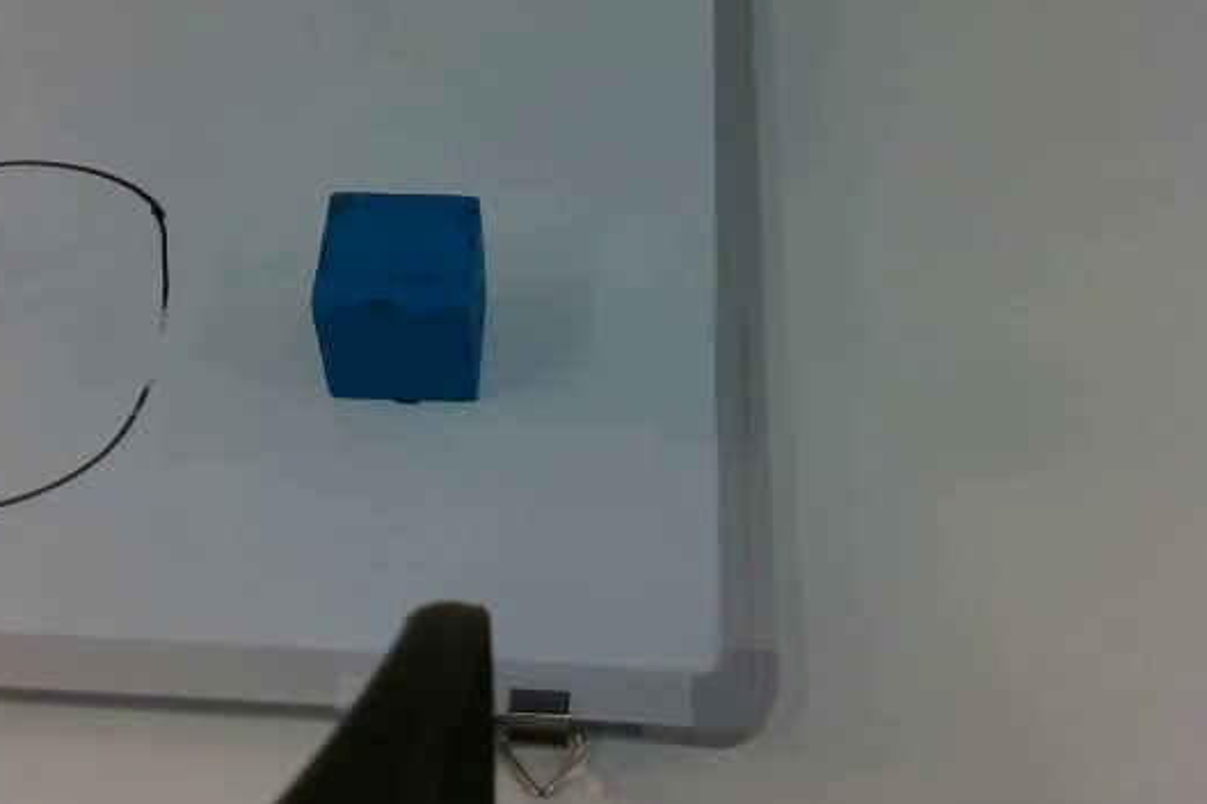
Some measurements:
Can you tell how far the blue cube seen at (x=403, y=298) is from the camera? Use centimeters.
~42 centimeters
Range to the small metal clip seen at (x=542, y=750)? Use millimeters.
~391 millimeters
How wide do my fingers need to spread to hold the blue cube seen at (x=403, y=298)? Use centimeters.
~5 centimeters
